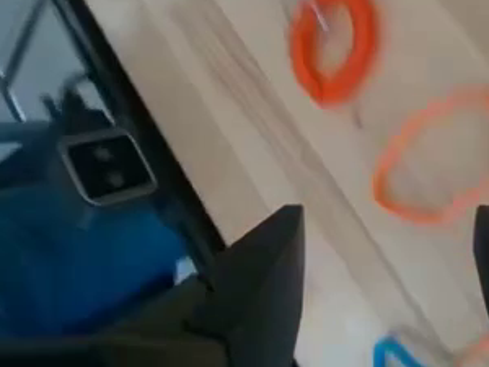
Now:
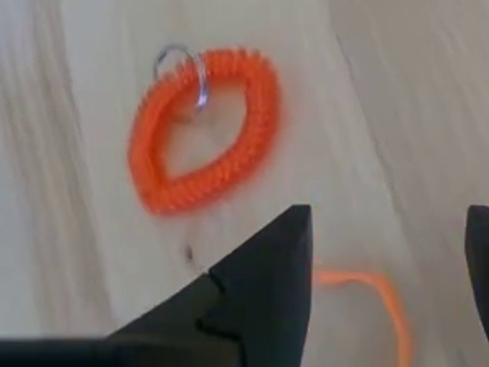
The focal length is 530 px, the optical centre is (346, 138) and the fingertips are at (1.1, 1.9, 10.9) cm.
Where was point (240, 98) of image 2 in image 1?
[345, 11]
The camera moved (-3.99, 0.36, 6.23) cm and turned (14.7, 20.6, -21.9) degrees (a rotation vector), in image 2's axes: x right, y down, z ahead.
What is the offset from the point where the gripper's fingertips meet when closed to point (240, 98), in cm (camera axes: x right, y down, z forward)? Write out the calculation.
In image 1: (345, 11)
Lens distortion: small
Corrected for the turn = (345, 11) rotated by (-14.7, -20.6, 21.9) degrees = (176, 116)
Shift in x = 176 − 240 = -64 px
Pixels from centre = 176 − 346 = -170 px
Depth = (focal length × move right − pixels from centre × move ahead) / shift = (530 × (-3.99) − (-170) × 6.23) / (-64) = (-2114.7 − (-1059.1)) / (-64) = -1055.6 / (-64) = 16.5 cm
Right of the camera = (x − centre x) × depth / focal length = (240 − 346) × 16.5 / 530 = -3.3 cm
Down from the camera = (y − centre y) × depth / focal length = (98 − 138) × 16.5 / 530 = -1.2 cm
From the fingertips = (right, down, depth) − fingertips = (-3.3, -1.2, 16.5) − (1.1, 1.9, 10.9) = (-4.4, -3.1, 5.6) cm
Is that point where the fingertips would close? no
